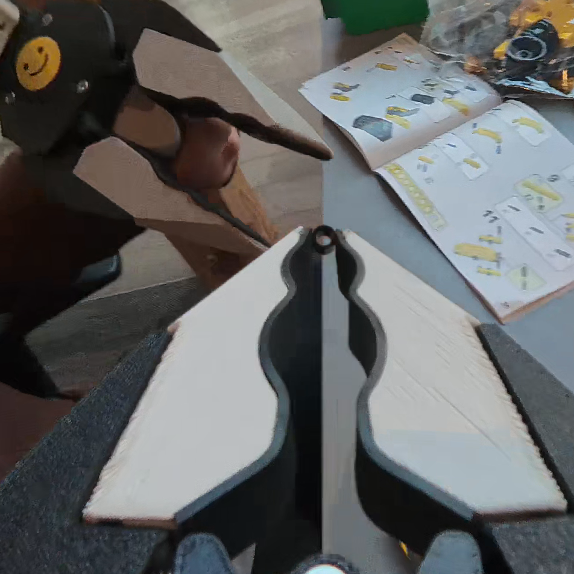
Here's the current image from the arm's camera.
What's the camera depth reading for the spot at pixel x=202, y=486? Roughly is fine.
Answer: 68 mm
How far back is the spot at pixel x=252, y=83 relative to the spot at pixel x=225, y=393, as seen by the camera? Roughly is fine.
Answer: 116 mm
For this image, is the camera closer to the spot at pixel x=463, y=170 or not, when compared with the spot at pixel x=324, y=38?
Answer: yep
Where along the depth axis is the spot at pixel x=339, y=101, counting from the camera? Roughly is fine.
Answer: 483 mm
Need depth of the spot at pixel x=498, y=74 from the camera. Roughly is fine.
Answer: 387 mm
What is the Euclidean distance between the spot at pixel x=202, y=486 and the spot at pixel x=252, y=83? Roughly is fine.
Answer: 171 mm
